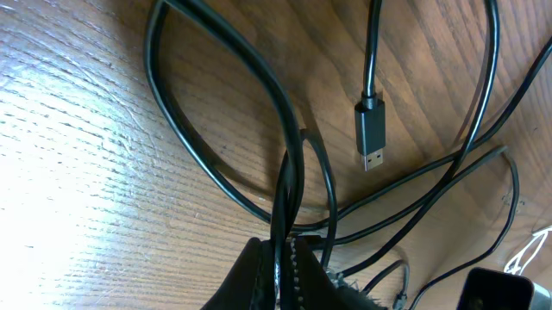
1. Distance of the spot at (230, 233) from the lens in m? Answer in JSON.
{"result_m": 0.150}
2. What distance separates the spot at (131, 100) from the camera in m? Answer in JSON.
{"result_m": 0.096}
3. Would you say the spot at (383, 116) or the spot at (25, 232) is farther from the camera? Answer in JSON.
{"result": "spot at (383, 116)"}
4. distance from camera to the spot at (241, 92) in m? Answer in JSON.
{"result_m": 0.111}
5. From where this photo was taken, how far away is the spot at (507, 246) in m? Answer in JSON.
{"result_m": 0.392}
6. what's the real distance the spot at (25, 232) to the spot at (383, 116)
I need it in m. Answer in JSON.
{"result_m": 0.161}
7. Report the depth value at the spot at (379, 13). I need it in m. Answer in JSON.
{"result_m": 0.115}
